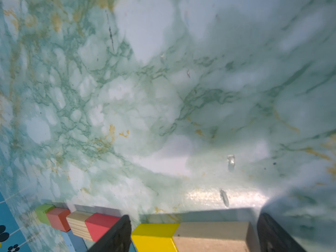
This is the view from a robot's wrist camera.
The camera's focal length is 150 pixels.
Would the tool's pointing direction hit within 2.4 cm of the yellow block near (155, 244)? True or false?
false
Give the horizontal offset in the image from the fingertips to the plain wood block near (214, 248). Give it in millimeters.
right: 15 mm
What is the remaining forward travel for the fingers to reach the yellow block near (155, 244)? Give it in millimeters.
17 mm
